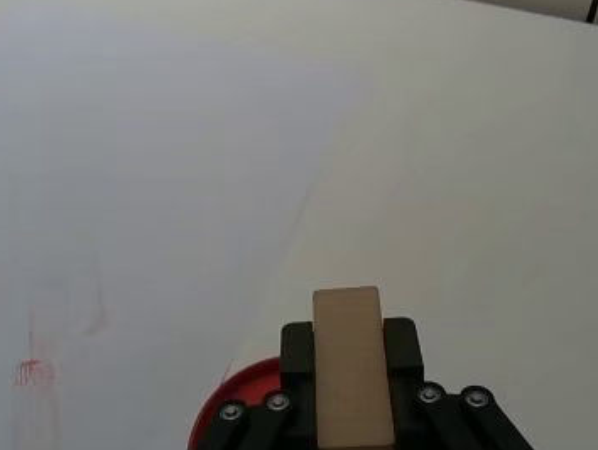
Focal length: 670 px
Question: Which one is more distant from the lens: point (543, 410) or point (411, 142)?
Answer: point (411, 142)

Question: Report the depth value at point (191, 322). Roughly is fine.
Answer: 25 centimetres

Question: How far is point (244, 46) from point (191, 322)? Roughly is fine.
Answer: 18 centimetres

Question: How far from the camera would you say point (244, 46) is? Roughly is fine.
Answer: 37 centimetres

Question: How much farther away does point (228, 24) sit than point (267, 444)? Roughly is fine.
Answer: 25 centimetres

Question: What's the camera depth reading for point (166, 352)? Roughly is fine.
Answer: 24 centimetres

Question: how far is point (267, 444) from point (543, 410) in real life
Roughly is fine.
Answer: 13 centimetres

